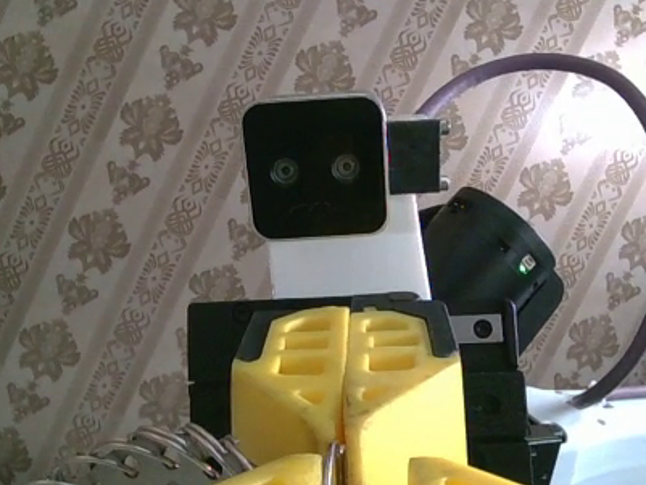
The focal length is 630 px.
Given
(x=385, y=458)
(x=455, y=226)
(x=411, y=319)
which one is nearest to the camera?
(x=385, y=458)

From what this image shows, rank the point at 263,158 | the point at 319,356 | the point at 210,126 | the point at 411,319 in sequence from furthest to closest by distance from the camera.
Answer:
the point at 210,126
the point at 263,158
the point at 411,319
the point at 319,356

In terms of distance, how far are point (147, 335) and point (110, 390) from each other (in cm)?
7.6

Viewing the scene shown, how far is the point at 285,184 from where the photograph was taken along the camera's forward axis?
18.6 centimetres

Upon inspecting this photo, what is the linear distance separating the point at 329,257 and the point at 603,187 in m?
0.613

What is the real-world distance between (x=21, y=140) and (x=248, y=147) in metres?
0.580

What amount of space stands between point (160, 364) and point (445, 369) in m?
0.628

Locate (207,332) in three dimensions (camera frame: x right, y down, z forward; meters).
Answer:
(-0.034, 0.027, 0.187)

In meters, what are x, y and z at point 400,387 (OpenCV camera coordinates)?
(0.015, 0.028, 0.119)

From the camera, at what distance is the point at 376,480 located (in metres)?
0.106

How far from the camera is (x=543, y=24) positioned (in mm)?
687

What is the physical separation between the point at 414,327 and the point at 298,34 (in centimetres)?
58.1

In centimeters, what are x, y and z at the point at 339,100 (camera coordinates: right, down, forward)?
(0.5, -4.0, 17.8)

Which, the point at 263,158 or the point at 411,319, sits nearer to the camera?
the point at 411,319

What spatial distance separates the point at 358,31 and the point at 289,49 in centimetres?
7.7

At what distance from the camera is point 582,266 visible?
721 mm

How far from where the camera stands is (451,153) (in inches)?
27.49

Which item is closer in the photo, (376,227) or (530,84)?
(376,227)

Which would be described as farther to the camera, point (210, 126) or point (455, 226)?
point (210, 126)

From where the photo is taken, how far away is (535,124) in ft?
2.295

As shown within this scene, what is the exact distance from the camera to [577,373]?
735 millimetres

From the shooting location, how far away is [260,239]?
0.698 metres

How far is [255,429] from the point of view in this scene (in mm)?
125
